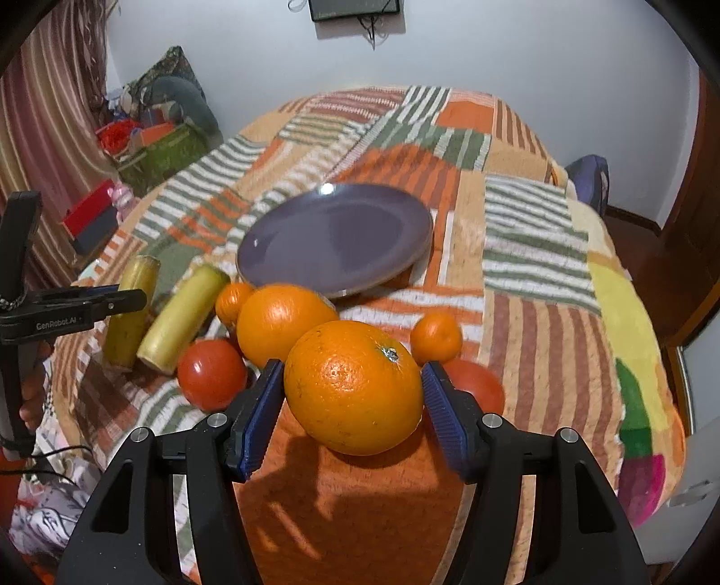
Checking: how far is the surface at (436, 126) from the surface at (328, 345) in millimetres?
About 501 mm.
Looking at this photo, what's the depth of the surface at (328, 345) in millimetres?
About 106 mm.
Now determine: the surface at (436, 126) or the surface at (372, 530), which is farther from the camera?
The surface at (436, 126).
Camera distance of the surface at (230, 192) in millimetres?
About 365 mm.
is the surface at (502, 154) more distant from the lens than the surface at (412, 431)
Yes.
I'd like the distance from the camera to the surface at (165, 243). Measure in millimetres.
About 301 mm.
